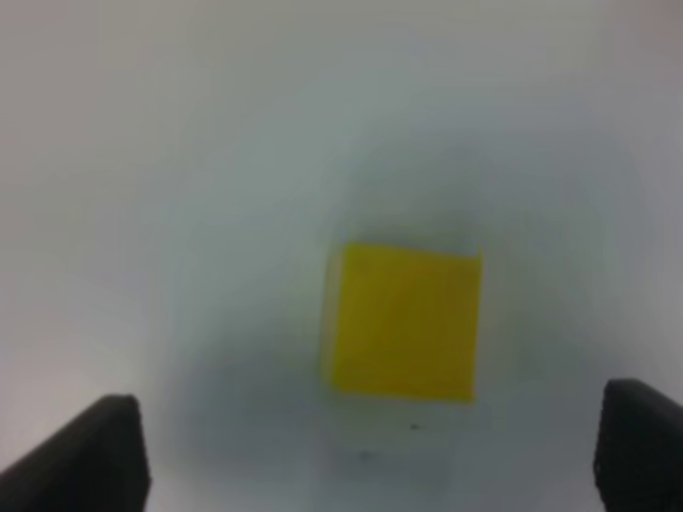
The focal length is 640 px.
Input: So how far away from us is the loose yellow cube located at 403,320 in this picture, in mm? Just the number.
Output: 167
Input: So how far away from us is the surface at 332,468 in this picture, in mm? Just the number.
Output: 199
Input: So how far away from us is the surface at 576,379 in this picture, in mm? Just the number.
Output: 213
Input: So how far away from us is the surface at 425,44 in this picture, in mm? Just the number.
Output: 218
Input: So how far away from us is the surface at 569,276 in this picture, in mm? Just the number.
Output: 216
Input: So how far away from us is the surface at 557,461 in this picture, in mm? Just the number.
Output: 209
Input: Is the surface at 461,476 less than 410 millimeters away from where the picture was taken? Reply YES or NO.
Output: YES
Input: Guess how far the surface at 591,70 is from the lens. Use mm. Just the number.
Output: 225
